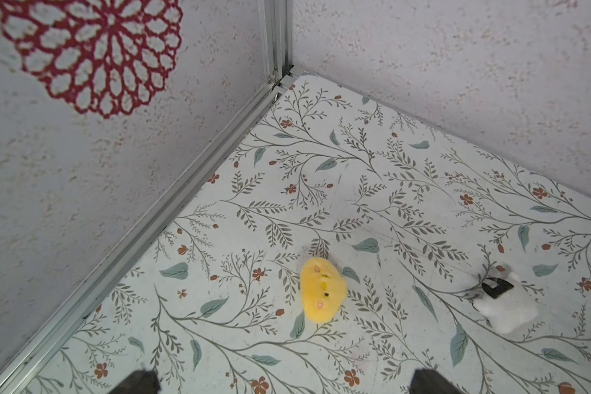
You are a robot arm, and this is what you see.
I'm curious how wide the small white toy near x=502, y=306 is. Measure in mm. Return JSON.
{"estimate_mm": 46}
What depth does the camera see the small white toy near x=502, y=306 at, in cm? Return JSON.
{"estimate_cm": 27.6}
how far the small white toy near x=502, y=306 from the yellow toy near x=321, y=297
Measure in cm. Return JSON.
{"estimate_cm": 17.8}
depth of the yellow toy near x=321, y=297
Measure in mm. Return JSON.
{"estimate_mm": 282}
